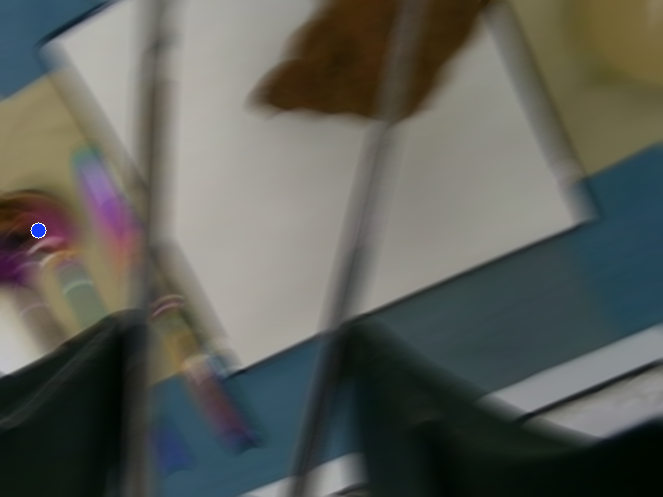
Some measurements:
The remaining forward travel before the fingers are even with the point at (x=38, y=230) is 142 millimeters.
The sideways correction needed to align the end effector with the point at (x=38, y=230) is 125 millimeters to the left.
